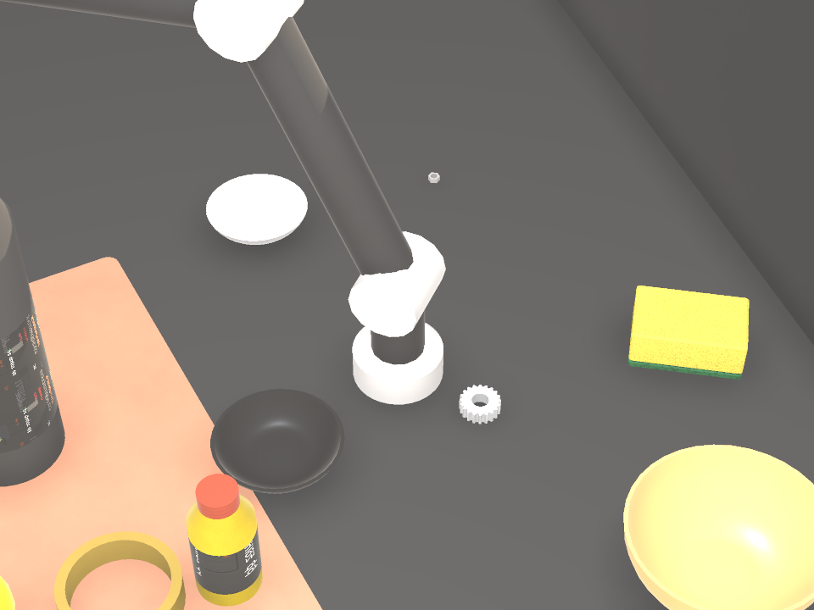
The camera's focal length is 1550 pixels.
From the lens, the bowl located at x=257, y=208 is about 4.7 feet away.
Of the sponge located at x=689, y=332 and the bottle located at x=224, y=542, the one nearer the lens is the bottle.
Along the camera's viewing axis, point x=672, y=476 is 3.8 feet out.
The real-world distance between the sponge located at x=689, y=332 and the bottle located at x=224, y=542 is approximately 1.4 feet.
